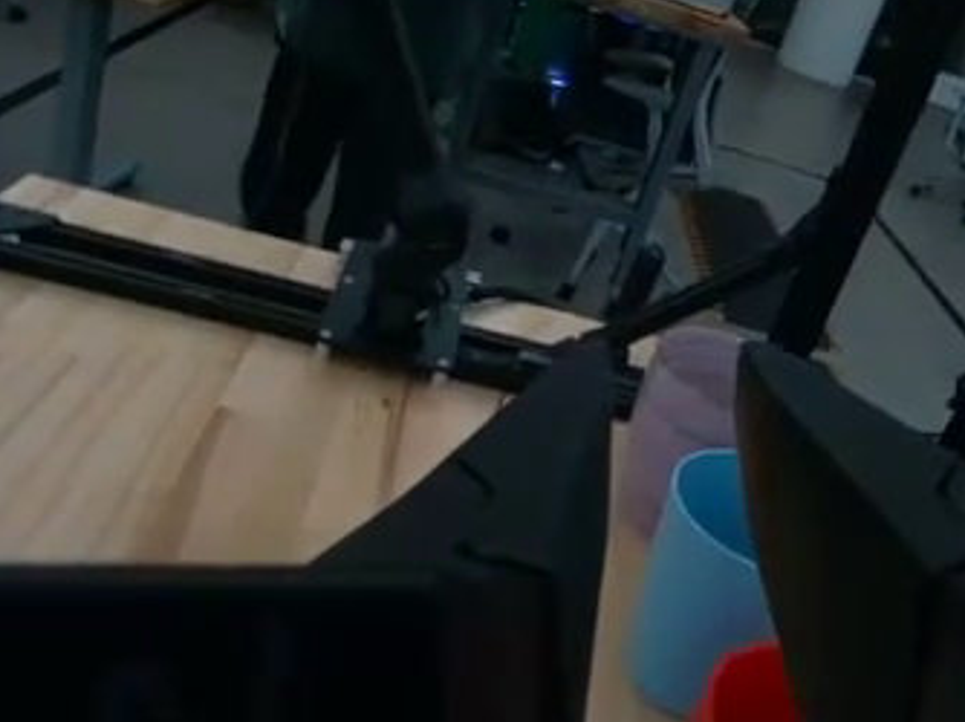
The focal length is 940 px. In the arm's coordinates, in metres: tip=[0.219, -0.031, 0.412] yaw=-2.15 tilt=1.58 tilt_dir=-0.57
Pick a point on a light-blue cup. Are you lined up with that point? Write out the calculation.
Light-blue cup: pixel (700, 576)
Where the gripper would land if lowered straight down: below the image
Gap right in the image ≈ 0.093 m
Gap up in the image ≈ 0.217 m
Image right, in the arm's axes = (cos(yaw), sin(yaw)) = (cos(-2.15), sin(-2.15)) = (-0.547, -0.837)
Image up, in the arm's axes = (-sin(yaw), cos(yaw)) = (0.837, -0.547)
Move = gap right * image right + gap up * image up = 0.093 * (-0.547, -0.837) + 0.217 * (0.837, -0.547) = (0.131, -0.197) m
Target = tip + move = (0.219, -0.031) + (0.131, -0.197) = (0.350, -0.228) m
Distance to move = sqrt(0.131^2 + (-0.197)^2) = 0.237 m
Lined up (within 0.02 m)? 0.237 >= 0.02, so no
